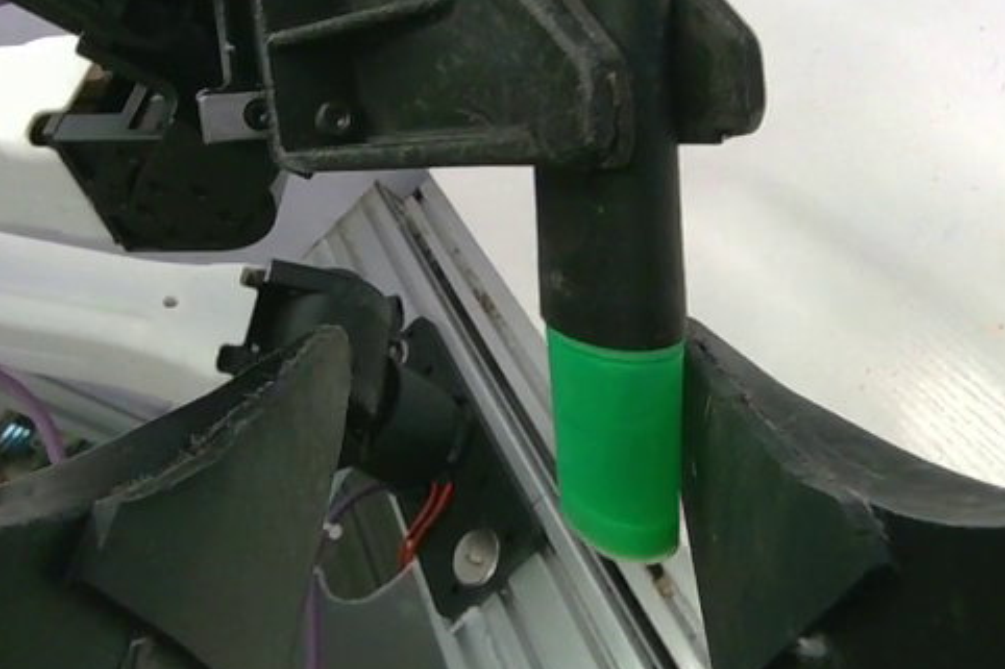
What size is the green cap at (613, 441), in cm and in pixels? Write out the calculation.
True size: about 3.0 cm
Edge pixels: (611, 554), (616, 350)
Apparent size = sqrt((616 - 611)^2 + (554 - 350)^2) = 204 px
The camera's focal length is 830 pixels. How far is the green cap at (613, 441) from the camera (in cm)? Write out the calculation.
Depth = focal length * true size / apparent size = 830 * 3.0 / 204 = 12.2 cm
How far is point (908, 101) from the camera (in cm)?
41.6
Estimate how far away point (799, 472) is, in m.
0.08
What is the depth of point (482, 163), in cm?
11.9
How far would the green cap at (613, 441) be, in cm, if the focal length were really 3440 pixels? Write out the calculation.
Depth = focal length * true size / apparent size = 3440 * 3.0 / 204 = 50.6 cm
